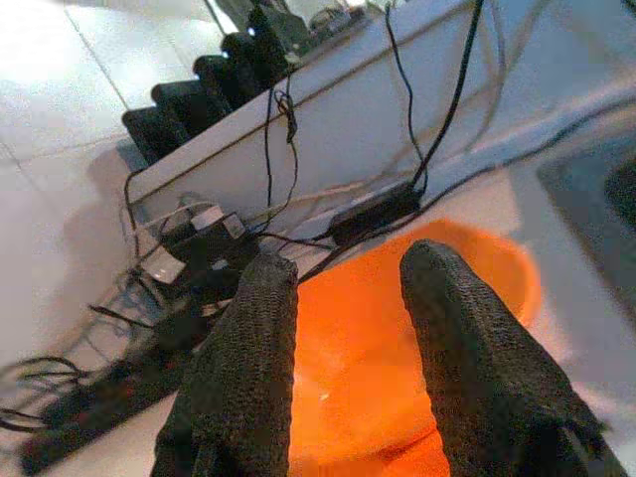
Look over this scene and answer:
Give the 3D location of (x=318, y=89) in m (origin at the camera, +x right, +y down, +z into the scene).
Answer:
(-0.004, -0.204, 0.531)

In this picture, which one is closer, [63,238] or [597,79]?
[597,79]

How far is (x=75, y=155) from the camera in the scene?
66.6cm

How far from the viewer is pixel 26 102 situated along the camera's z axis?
62.9cm

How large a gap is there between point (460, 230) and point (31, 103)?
27.75 inches

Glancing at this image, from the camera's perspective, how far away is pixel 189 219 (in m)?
0.675

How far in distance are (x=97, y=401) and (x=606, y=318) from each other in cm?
45.9

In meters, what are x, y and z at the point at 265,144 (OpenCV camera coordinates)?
(-0.082, -0.146, 0.591)

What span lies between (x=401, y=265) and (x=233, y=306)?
4.8 centimetres

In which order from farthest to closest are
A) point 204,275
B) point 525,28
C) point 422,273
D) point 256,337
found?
point 204,275
point 525,28
point 422,273
point 256,337

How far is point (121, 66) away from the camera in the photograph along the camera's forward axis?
81.5 cm

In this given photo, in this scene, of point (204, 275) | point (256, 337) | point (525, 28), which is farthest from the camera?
point (204, 275)

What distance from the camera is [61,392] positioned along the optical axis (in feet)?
1.708

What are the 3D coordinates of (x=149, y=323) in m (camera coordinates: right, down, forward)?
(-0.285, 0.132, 0.662)

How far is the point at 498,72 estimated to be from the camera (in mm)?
463

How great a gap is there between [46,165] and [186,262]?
283 mm

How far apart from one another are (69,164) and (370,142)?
49.3 centimetres

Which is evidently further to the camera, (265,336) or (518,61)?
(518,61)

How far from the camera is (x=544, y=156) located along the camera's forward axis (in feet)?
1.552

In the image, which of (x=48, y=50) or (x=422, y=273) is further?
(x=48, y=50)

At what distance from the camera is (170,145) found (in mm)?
703

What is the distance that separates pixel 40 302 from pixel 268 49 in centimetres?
48.7

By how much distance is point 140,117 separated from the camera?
69.0 cm
